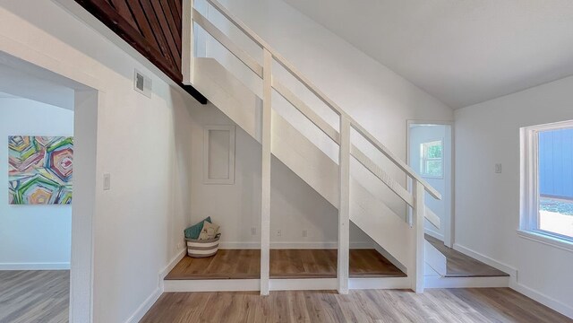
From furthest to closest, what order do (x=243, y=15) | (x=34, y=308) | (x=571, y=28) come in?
(x=243, y=15) → (x=34, y=308) → (x=571, y=28)

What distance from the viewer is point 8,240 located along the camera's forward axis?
3188 mm

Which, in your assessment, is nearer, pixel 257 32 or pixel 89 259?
pixel 89 259

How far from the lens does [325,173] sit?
2779mm

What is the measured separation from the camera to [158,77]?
8.27 feet

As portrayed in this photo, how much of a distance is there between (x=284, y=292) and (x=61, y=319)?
6.96 ft

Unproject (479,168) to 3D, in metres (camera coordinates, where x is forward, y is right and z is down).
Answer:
(3.39, 2.71, 0.09)

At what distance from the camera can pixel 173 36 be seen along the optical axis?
2346 millimetres

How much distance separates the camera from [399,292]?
2750 millimetres

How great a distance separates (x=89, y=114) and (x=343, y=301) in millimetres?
2784

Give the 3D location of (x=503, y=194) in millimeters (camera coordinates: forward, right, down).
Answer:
(3053, 2740, 412)

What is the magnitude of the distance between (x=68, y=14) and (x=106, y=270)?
167cm

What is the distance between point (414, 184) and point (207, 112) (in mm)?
3030

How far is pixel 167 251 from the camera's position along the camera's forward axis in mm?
2814

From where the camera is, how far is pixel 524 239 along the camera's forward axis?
279 centimetres

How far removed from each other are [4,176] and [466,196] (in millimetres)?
6434

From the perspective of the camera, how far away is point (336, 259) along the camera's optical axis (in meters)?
3.31

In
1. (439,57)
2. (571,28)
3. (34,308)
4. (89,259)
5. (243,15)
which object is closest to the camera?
(89,259)

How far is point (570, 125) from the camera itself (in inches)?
97.2

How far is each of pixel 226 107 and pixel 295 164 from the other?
1.02 m

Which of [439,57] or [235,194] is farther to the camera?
[235,194]

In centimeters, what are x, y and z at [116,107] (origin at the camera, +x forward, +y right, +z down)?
(185, -130, -41)

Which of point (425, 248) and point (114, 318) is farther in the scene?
point (425, 248)
